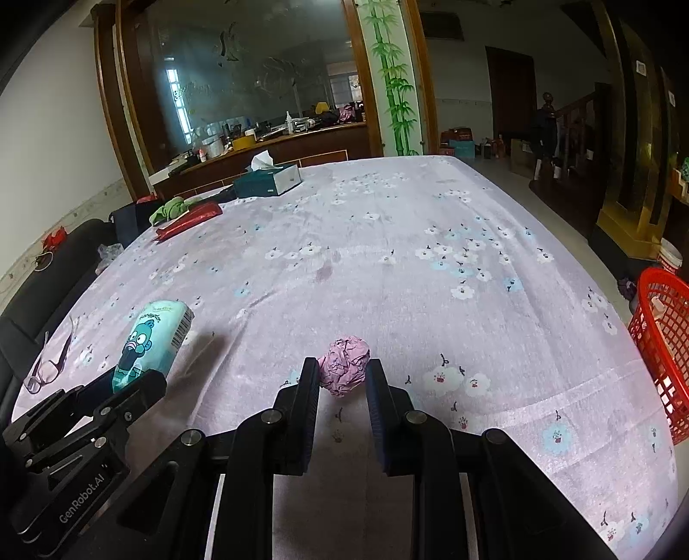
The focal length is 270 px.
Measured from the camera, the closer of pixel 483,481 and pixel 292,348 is pixel 483,481.
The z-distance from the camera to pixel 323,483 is 0.118 m.
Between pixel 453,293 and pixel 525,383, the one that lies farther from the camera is pixel 453,293.
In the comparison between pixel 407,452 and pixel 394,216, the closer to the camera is pixel 407,452.
